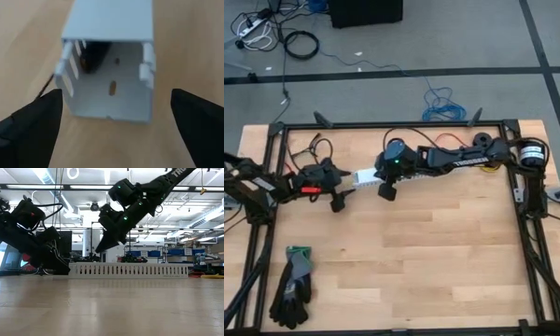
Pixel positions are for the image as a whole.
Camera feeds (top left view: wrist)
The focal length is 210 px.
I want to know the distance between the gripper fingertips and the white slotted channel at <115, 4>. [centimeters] The gap is 6.1 cm.
